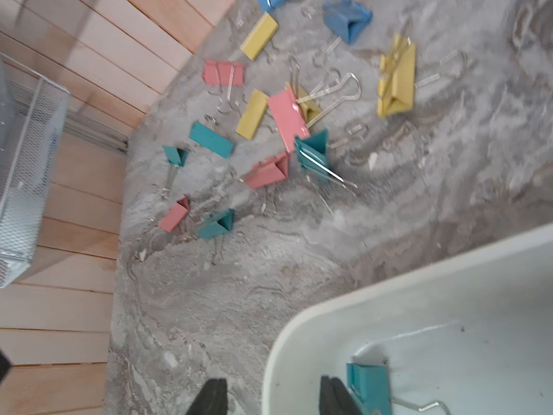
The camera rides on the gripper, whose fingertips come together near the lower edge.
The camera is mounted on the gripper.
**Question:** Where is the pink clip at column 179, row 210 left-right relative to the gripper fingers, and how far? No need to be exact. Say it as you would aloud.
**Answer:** fourteen centimetres to the left

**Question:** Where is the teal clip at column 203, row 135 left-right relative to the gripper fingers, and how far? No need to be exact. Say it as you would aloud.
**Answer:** nine centimetres to the left

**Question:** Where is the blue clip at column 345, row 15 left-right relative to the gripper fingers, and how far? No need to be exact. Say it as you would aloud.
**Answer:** six centimetres to the right

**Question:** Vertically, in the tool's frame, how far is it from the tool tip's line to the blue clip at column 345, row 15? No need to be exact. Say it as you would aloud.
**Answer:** twelve centimetres up

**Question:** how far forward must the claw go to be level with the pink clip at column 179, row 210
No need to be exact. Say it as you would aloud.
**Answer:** thirty-three centimetres

